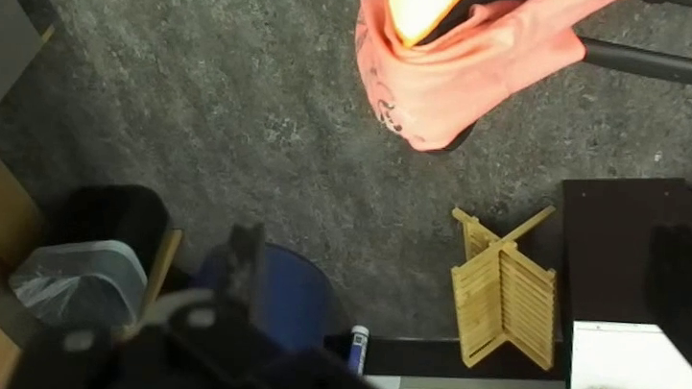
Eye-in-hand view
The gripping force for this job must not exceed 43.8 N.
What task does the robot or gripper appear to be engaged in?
The specific task is unclear, as the gripper is not visibly holding or manipulating any object.
Distance of point (327, 212) from the lens, in m?
2.23 m.
i need the depth for point (539, 309)
(in m)
2.01 m.
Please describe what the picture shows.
The picture shows a downward view of a dark grey mottled floor with an orange-pink cloth at the top, a slatted wooden rack at the lower right, a lined black bin at the lower left, and dark, blurry shapes in the foreground.
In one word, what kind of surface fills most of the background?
Floor
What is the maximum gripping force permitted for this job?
The maximum permitted gripping force is 43.8 N.
For this image, determine the depth of point (155, 244). (in m)
2.33 m.
